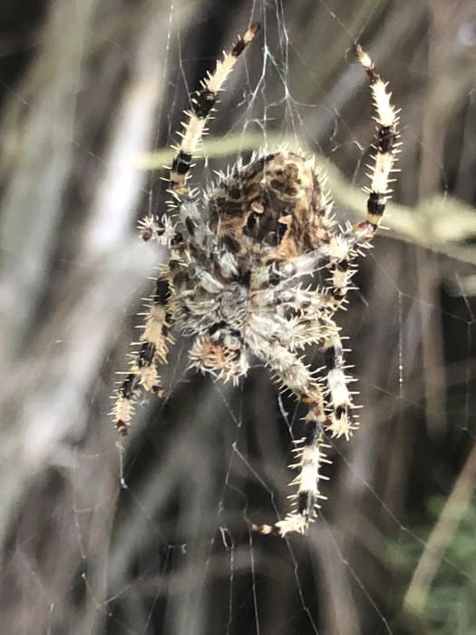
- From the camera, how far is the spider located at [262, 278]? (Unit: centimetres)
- 7.9 centimetres
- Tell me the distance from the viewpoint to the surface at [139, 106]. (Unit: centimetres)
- 10.1 centimetres
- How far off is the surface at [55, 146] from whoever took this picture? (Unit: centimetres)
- 10.2 centimetres
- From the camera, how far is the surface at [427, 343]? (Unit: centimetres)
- 11.4 centimetres
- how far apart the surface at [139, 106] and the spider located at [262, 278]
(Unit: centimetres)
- 3.1 centimetres
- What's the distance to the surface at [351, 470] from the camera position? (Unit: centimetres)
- 11.1 centimetres
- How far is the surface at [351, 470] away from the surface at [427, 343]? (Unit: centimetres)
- 1.8 centimetres
